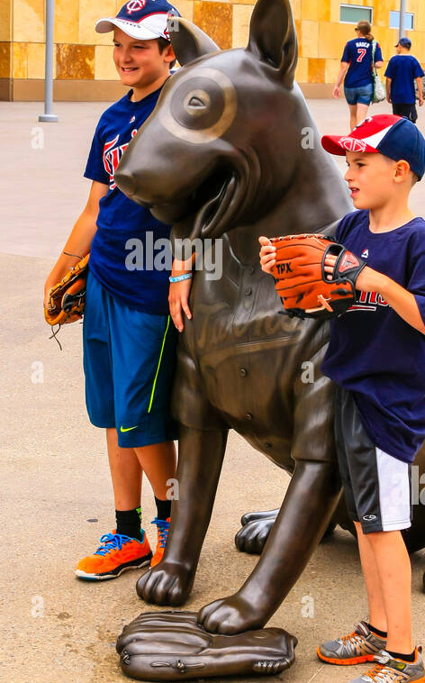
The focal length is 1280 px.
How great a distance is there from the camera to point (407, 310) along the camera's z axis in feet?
9.58

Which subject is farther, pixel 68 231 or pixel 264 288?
pixel 68 231

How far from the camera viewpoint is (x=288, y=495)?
3351mm

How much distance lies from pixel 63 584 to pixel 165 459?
0.48 m

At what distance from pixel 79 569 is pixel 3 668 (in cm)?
64

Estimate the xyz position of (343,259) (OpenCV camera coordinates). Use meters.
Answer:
(0.30, -0.19, 2.92)

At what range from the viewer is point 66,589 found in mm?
3795

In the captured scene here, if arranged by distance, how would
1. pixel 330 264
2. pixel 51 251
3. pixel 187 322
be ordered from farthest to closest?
1. pixel 51 251
2. pixel 187 322
3. pixel 330 264

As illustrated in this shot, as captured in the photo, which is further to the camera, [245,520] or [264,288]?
[245,520]

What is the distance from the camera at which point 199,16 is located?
28.6 metres

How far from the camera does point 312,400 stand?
332 cm

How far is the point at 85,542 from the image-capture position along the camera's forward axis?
4154 mm

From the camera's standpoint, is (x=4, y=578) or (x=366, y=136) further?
(x=4, y=578)

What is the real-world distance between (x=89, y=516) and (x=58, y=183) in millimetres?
8617

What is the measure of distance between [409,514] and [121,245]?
45.5 inches

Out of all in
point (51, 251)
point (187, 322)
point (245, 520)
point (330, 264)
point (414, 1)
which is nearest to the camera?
point (330, 264)

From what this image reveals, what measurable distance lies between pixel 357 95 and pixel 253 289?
1515 centimetres

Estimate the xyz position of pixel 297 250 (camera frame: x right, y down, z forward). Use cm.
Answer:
(20, -21, 296)

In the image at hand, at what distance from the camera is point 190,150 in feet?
10.4

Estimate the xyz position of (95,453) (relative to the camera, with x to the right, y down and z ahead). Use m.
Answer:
(-0.46, 0.44, 5.08)

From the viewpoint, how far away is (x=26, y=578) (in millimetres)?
3857

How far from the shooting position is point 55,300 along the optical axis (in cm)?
393

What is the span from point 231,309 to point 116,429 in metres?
0.64
